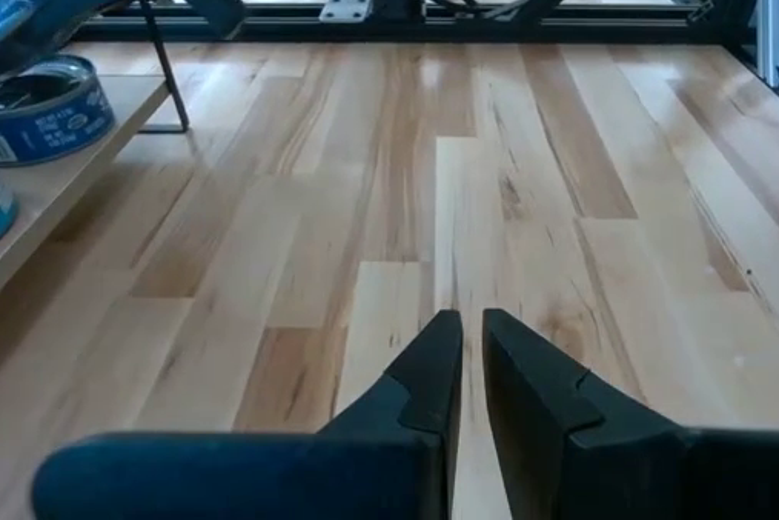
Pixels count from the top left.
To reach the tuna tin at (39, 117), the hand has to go left.
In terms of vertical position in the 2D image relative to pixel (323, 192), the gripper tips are further down.
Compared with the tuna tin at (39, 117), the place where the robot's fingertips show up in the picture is lower.
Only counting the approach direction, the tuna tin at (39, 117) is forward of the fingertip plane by 190 mm.
